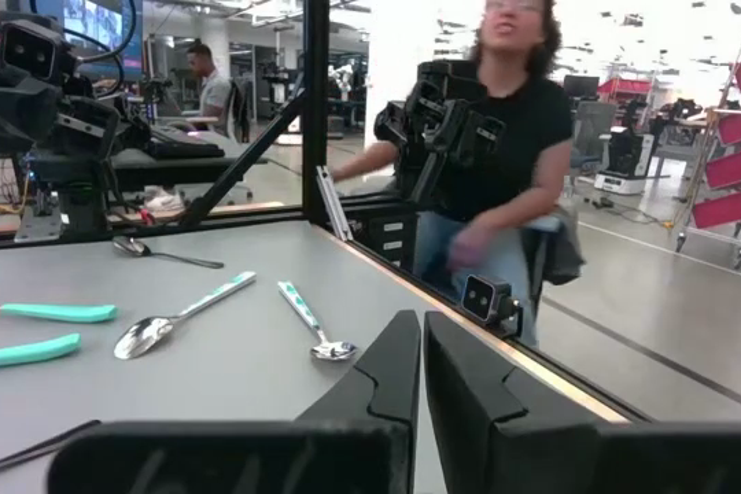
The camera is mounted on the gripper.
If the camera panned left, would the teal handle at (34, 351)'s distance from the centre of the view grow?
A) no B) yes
A) no

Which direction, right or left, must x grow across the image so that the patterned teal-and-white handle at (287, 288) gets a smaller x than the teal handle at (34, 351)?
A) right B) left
B) left

